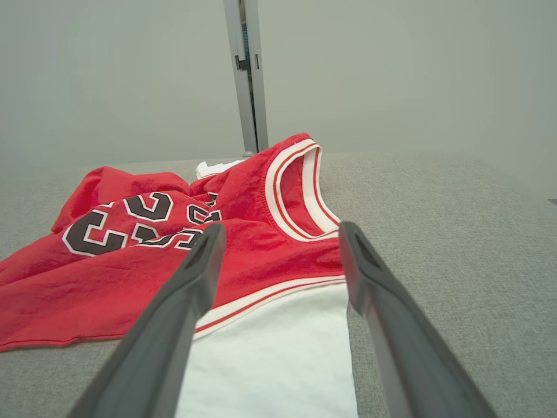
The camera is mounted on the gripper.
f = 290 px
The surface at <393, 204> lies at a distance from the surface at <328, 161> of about 15 cm.
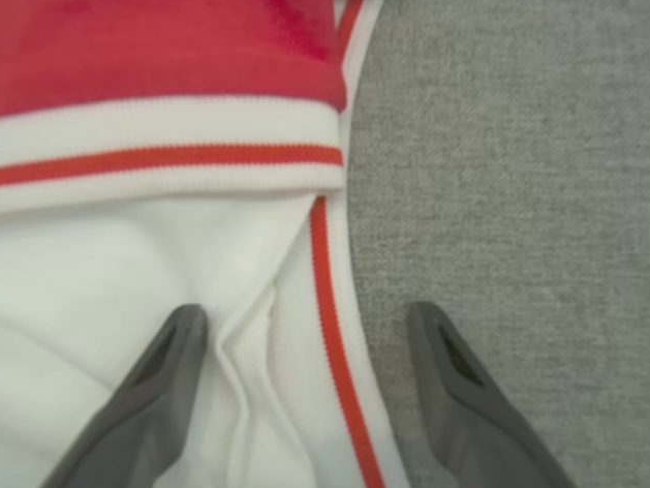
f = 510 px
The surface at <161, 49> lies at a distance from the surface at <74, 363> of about 6 cm.
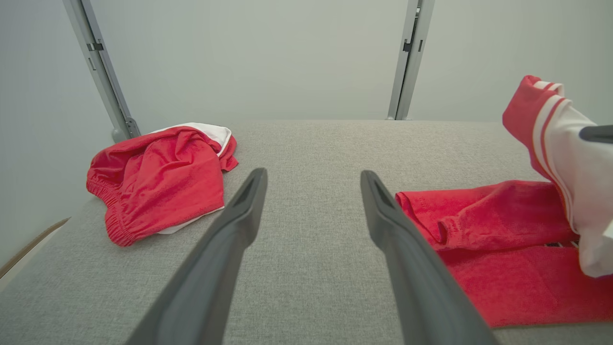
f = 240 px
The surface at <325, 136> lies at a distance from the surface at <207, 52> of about 58 cm.
